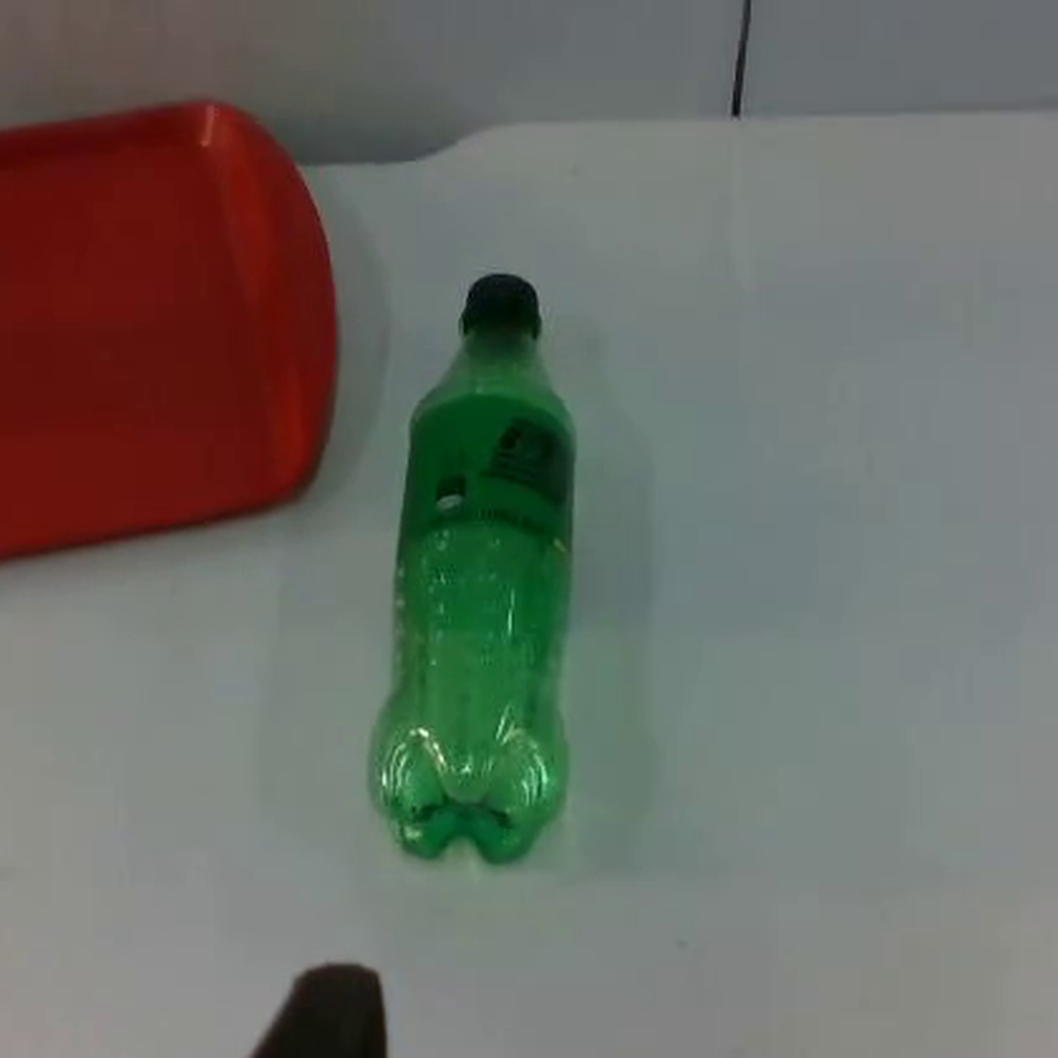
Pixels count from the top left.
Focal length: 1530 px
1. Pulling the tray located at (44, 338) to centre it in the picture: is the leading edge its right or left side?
right
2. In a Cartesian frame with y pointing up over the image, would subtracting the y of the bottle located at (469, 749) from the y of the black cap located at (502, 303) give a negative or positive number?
positive
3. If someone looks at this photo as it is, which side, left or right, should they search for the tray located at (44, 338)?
left
